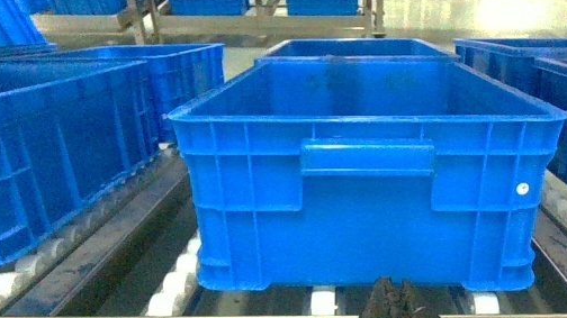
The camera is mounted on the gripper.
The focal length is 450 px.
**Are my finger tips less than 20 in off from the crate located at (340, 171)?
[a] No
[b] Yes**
[b] Yes

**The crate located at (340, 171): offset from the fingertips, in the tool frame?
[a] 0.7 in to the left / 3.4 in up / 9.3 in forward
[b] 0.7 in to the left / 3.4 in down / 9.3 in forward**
[b] 0.7 in to the left / 3.4 in down / 9.3 in forward

